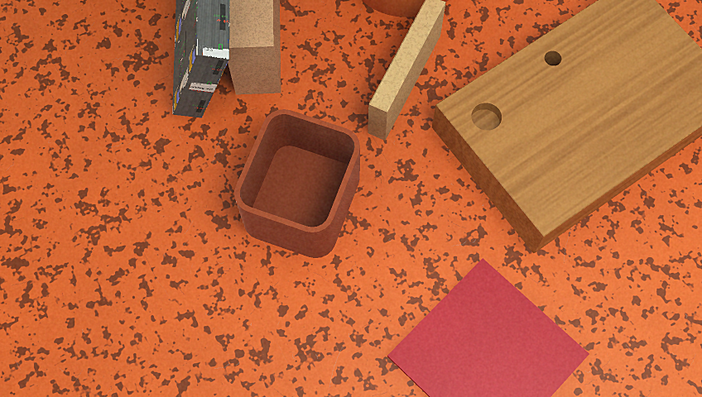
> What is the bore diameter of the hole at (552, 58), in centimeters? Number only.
1.1
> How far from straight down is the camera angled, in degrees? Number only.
21
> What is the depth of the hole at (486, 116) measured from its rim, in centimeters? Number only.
0.9
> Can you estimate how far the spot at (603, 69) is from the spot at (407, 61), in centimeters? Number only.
12.5
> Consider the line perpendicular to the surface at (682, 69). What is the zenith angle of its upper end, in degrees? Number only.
0
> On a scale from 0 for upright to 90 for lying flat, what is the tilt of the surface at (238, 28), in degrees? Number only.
90
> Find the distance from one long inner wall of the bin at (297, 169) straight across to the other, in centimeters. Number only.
5.4
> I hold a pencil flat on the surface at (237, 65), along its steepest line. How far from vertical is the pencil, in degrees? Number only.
0
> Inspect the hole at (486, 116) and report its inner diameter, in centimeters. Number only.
1.9
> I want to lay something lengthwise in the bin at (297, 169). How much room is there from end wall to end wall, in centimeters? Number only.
6.3
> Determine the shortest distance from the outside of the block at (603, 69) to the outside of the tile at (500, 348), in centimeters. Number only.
2.5
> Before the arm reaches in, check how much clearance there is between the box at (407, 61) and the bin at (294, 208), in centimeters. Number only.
2.4
